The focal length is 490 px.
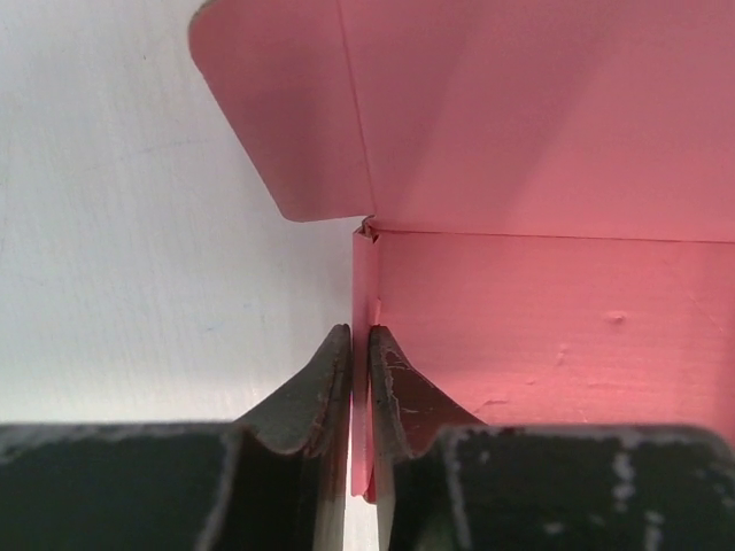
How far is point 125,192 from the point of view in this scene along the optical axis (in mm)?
162

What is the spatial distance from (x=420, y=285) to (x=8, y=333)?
151 mm

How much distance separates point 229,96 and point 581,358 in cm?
12.6

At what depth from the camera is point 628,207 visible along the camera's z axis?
0.123 metres

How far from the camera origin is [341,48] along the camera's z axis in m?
0.083

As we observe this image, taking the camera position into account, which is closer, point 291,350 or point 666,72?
point 666,72

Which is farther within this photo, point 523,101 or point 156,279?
point 156,279

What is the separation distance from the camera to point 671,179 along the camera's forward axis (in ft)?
0.368

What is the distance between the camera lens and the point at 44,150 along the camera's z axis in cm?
16.2

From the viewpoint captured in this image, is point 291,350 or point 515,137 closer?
point 515,137

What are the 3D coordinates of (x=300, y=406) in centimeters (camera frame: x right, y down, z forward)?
(-1.2, 2.3, 8.5)

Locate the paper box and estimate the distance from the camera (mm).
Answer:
(577, 310), 150 mm

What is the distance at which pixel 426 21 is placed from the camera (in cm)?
7.8

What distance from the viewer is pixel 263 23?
0.263 ft

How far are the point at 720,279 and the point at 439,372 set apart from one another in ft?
0.286

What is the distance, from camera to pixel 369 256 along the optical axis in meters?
0.144

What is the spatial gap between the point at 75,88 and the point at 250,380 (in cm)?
11.1

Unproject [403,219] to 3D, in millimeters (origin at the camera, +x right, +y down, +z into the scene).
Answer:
(10, -15, 134)
